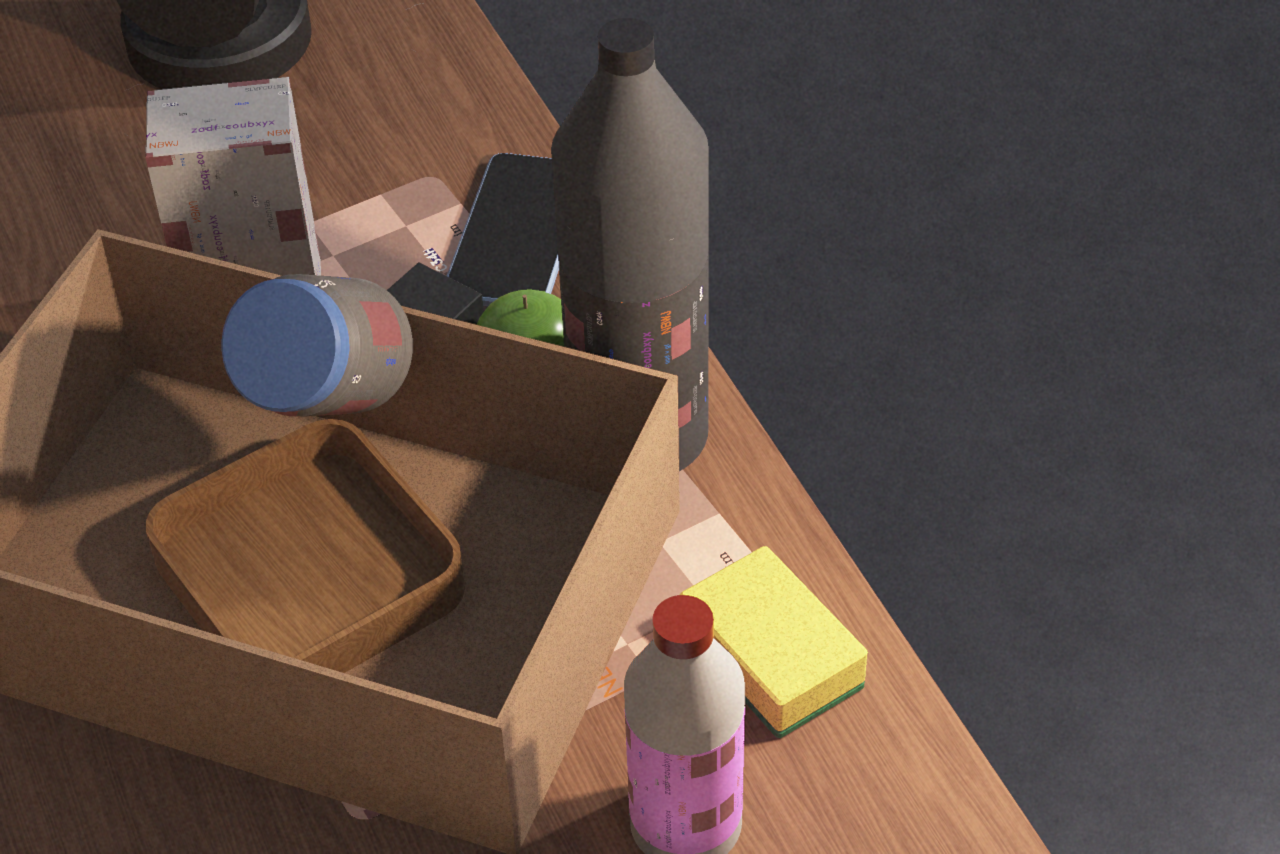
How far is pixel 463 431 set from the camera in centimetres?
140.5

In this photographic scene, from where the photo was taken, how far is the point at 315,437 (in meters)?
1.41

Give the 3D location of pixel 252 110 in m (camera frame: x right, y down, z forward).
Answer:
(-0.241, -0.197, 1.412)

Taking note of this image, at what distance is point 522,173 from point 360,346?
36.1 cm

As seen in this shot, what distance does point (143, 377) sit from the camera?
4.840 ft

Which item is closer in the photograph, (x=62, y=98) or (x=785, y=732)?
(x=785, y=732)

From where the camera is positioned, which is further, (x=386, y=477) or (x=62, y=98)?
(x=62, y=98)

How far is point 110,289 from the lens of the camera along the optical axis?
1424 millimetres

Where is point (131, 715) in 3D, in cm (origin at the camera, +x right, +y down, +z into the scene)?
(-28.5, 16.2, 127.1)

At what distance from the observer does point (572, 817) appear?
124.5cm

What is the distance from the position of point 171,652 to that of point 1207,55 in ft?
6.88

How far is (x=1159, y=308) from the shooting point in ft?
8.66

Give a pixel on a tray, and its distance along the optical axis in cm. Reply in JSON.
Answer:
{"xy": [308, 550], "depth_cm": 136.9}

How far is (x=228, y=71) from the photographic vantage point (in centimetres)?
165.4

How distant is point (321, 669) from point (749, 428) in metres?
0.38

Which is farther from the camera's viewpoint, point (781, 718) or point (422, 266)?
point (422, 266)

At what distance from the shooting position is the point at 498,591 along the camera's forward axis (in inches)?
53.09

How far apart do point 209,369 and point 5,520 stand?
0.540 ft

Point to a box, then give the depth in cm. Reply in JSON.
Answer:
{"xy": [232, 175], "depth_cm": 140.4}
